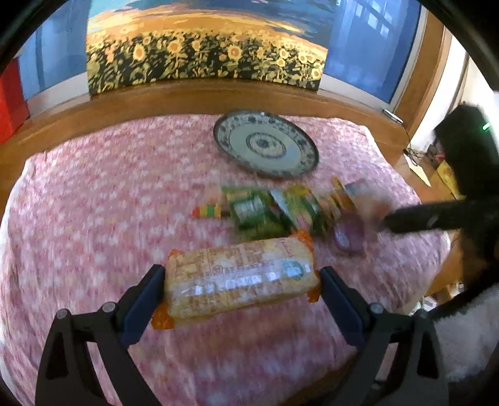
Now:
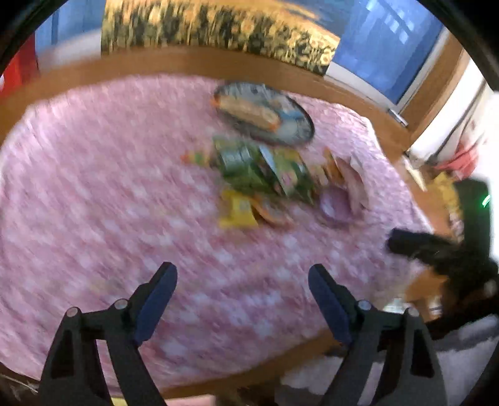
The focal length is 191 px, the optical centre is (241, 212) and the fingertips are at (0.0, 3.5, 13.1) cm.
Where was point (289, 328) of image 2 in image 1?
[318, 366]
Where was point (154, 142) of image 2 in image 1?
[160, 193]
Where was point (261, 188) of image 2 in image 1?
[277, 234]
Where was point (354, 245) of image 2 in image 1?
[370, 271]
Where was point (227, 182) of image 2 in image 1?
[242, 233]
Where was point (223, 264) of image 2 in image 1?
[251, 317]
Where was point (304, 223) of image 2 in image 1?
[321, 259]
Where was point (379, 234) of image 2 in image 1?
[393, 252]
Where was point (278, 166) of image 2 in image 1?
[291, 208]
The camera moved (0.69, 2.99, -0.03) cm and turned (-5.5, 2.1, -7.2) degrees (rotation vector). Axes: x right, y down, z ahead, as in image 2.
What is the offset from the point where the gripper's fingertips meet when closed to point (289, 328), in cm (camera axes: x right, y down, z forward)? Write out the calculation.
In image 1: (318, 366)
Lens distortion: too large to triangulate
Depth by eye ≈ 11.9 cm
Right of the camera ≈ 3.5 cm
Down from the camera ≈ 8.5 cm
From the fingertips = (right, down, depth) - fingertips = (3.5, 8.5, 11.9) - (0.0, 3.5, 13.1) = (3.5, 5.0, -1.2) cm
Would closing now pinch that exact spot? no
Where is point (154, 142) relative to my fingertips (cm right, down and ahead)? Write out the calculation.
In image 1: (160, 193)
Lens distortion: too large to triangulate
Depth by eye ≈ 19.5 cm
Right of the camera ≈ -10.2 cm
Down from the camera ≈ -8.1 cm
From the fingertips = (right, down, depth) - fingertips = (-10.2, -8.1, 19.5) - (0.0, 3.5, 13.1) = (-10.2, -11.6, 6.4) cm
Would closing now pinch that exact spot? no
